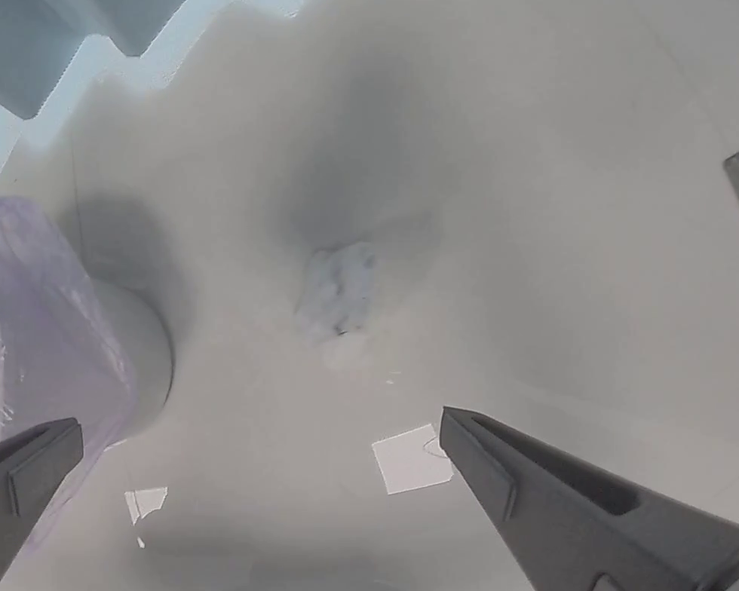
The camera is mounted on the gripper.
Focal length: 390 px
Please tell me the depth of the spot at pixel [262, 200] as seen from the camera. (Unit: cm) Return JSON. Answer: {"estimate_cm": 39.4}
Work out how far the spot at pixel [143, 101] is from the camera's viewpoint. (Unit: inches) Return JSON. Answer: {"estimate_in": 16.0}
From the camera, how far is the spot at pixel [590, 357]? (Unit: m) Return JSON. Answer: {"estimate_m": 0.376}
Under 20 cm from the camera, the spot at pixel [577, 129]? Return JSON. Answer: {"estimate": false}
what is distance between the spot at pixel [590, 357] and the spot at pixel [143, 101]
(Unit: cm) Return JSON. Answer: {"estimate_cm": 59.7}
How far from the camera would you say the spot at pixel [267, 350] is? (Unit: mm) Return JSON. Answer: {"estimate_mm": 383}
